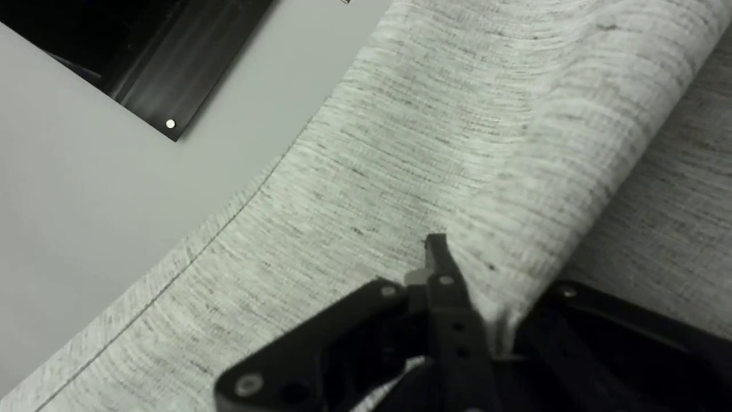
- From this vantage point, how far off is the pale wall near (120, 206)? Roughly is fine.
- The depth is 114 cm.
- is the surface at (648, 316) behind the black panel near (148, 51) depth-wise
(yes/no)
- no
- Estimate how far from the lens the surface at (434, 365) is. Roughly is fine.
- I'd say 9 cm.
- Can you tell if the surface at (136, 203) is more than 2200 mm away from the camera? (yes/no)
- no
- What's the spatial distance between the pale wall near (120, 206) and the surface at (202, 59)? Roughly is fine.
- About 46 cm apart.
